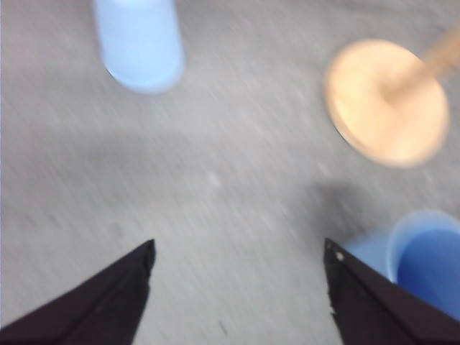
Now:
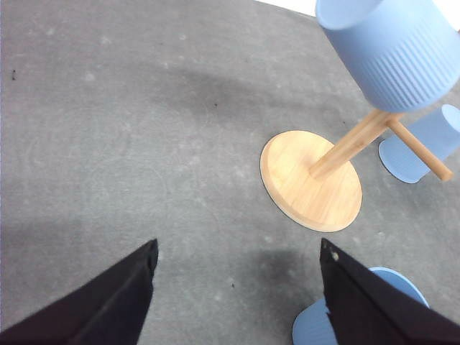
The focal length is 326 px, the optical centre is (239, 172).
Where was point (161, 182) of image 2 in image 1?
[216, 106]
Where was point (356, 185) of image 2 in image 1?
[440, 111]
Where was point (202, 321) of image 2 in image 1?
[250, 240]
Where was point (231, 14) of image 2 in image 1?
out of view
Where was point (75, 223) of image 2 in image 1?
[137, 145]
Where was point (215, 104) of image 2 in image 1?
[280, 12]
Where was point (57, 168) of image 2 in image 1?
[119, 91]
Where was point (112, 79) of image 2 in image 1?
out of view
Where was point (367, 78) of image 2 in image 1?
out of view
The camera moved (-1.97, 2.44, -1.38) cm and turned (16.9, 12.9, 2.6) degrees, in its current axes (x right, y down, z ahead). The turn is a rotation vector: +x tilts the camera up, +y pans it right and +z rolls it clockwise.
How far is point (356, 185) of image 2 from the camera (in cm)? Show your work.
Match in image 1: (440, 111)
Lens distortion: small
With the camera's turn undone = (440, 111) rotated by (-16.9, -12.9, -2.6) degrees = (347, 203)
Disparity in y = 203 - 185 = 18 px
Pixels from centre = 203 - 172 = 31 px
Depth = (focal length × move down - pixels from centre × move ahead) / disparity = (326 × 2.44 - 31 × (-1.38)) / 18 = (795.44 - (-42.78)) / 18 = 838.22 / 18 = 46.6 cm
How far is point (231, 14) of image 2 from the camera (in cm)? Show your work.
Match in image 1: out of view, so can't triangulate
Depth by eye ≈ 59.1 cm
